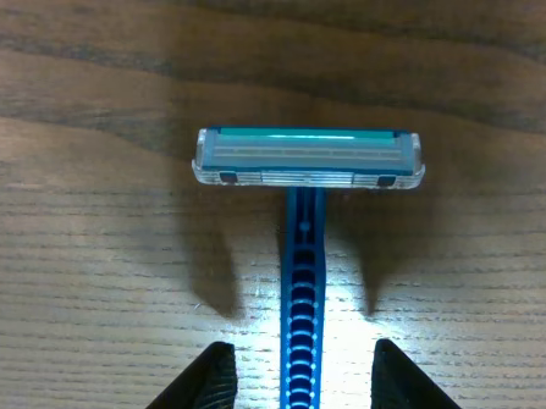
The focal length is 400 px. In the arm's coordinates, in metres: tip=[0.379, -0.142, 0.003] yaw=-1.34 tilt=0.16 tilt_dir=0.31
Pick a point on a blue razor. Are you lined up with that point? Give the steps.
Blue razor: pixel (302, 159)
Spot straight below the gripper: (289, 347)
Offset right in the image ~ 0.002 m
Offset up in the image ~ 0.049 m
Image right, in the arm's axes = (cos(yaw), sin(yaw)) = (cos(-1.34), sin(-1.34)) = (0.229, -0.973)
Image up, in the arm's axes = (-sin(yaw), cos(yaw)) = (0.973, 0.229)
Move = offset right * image right + offset up * image up = 0.002 * (0.229, -0.973) + 0.049 * (0.973, 0.229) = (0.048, 0.009) m
New position = tip + move = (0.379, -0.142) + (0.048, 0.009) = (0.427, -0.133) m
Length of the move = sqrt(0.048**2 + 0.009**2) = 0.049 m
Lined up (within 0.02 m)? 0.049 >= 0.02, so no
